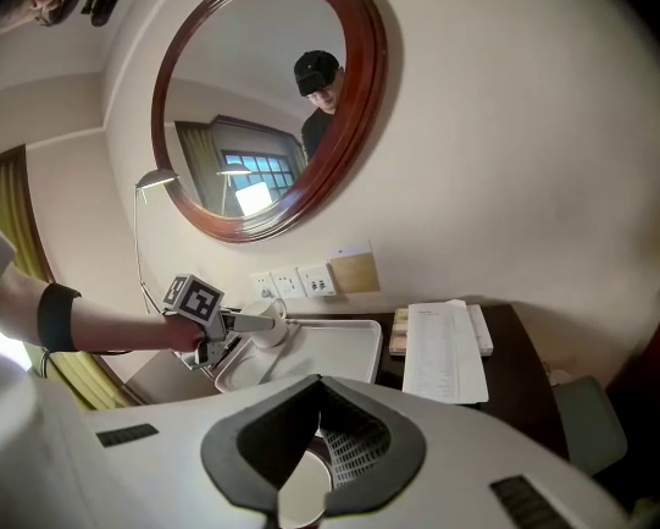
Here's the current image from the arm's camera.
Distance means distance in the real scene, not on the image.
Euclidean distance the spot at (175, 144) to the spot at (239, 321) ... 63.9 centimeters.
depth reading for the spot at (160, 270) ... 87.6 centimeters.
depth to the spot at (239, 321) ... 30.8 centimeters.
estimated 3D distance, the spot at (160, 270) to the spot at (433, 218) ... 135.8 centimeters.
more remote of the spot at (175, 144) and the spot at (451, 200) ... The spot at (175, 144).
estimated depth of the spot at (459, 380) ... 19.6 centimeters.
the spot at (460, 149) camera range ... 25.3 centimeters.
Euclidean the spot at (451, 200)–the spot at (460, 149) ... 9.0 centimeters.
